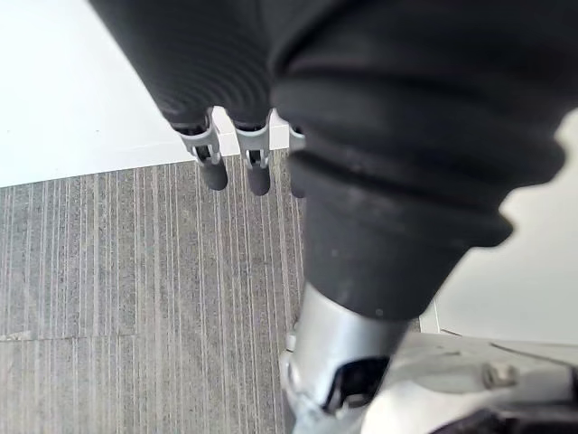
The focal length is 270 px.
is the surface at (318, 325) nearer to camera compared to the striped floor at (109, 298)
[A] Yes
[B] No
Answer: [A] Yes
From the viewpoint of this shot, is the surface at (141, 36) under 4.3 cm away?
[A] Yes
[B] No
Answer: [B] No
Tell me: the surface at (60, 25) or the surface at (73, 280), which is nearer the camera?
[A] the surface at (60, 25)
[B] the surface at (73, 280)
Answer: [A] the surface at (60, 25)
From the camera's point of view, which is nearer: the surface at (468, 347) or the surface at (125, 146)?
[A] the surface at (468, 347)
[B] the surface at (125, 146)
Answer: [A] the surface at (468, 347)
